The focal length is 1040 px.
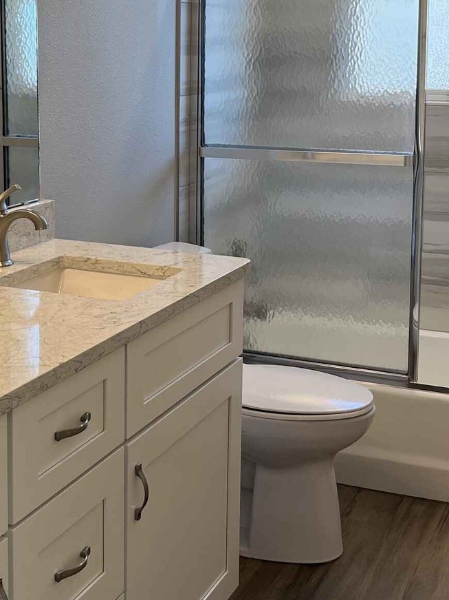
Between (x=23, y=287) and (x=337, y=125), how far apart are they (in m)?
1.36

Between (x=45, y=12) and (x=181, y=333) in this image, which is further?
(x=45, y=12)

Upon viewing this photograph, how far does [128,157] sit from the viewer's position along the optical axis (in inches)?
119

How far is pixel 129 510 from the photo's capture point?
6.36 feet

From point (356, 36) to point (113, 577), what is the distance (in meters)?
1.89

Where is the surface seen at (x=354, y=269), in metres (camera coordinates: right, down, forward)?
(0.41, -0.10, 3.33)

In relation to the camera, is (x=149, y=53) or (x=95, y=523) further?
(x=149, y=53)

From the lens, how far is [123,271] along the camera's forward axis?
7.63 ft

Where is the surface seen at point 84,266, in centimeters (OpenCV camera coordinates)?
(-32, -8, 237)

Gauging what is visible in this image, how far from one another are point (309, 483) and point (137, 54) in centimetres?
130

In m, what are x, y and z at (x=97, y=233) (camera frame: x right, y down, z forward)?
(-0.36, -0.18, 2.89)

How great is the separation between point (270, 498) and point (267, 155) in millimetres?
1115

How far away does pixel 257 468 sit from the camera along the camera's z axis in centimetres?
287

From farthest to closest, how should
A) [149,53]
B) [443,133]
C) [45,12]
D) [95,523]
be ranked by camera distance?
[443,133] > [149,53] > [45,12] > [95,523]

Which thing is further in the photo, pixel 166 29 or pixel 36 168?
pixel 166 29

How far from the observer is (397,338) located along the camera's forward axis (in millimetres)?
3321

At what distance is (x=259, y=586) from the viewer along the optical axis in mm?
2749

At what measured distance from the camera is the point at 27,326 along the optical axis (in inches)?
71.5

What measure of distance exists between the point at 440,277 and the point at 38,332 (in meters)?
2.52

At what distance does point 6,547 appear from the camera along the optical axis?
5.09 ft

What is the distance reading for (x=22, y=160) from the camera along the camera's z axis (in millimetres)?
2453

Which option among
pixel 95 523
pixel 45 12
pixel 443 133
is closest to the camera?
pixel 95 523

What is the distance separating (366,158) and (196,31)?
715 mm
